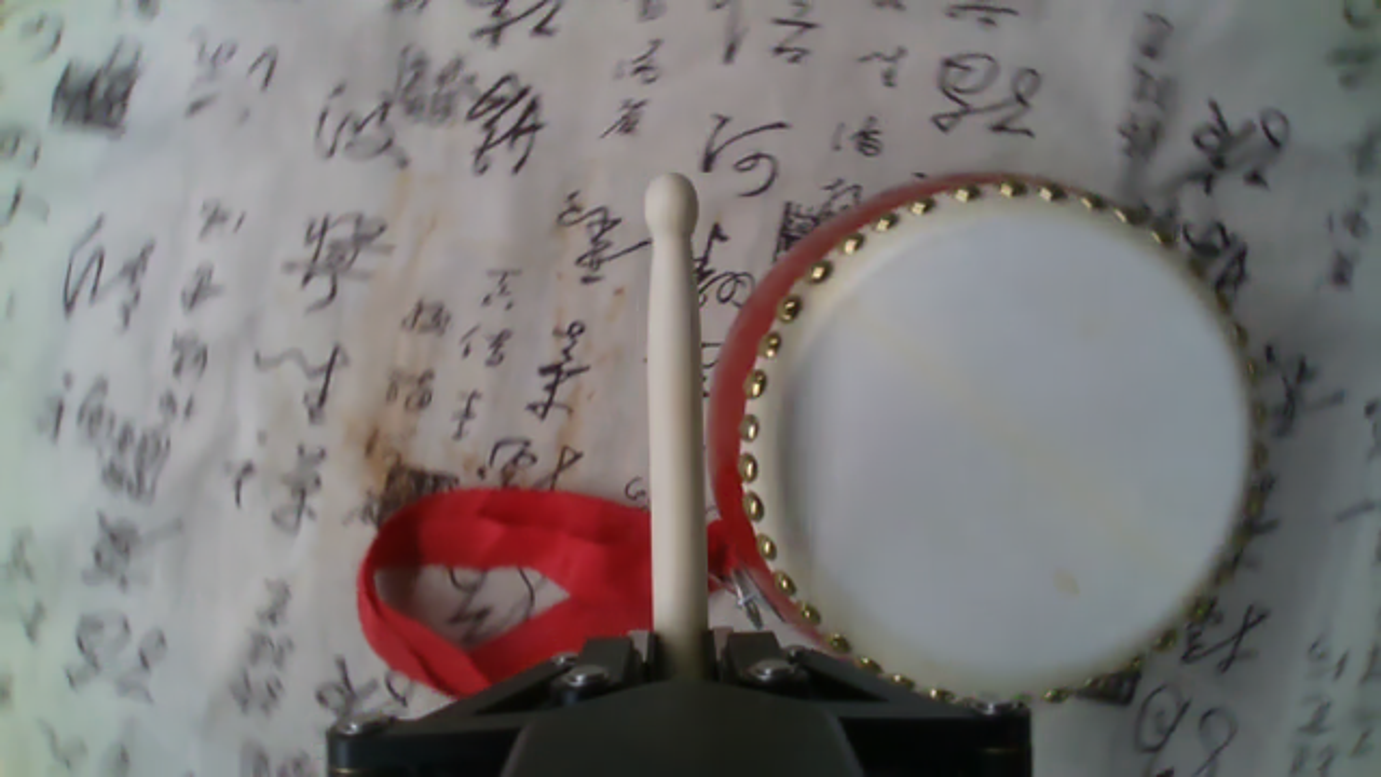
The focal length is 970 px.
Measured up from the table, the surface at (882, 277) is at 4 inches.
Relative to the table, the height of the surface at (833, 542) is 4 inches.
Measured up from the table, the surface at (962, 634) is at 4 inches.
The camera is 16 inches above the table.
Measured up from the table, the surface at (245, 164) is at 0 inches.
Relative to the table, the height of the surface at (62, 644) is 0 inches.
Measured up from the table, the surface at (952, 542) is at 4 inches.
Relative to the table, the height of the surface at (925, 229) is 4 inches.
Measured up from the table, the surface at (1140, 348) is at 4 inches.
